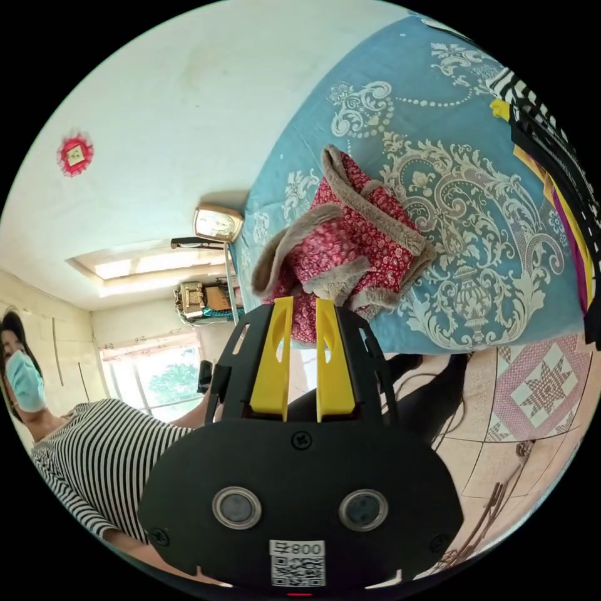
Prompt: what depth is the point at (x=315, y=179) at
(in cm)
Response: about 45 centimetres

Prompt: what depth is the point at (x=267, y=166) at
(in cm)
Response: about 67 centimetres

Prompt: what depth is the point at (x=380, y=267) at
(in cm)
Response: about 26 centimetres

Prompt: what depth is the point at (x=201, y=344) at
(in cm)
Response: about 268 centimetres

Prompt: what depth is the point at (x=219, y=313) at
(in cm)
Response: about 241 centimetres

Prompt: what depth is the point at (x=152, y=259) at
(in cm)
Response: about 141 centimetres

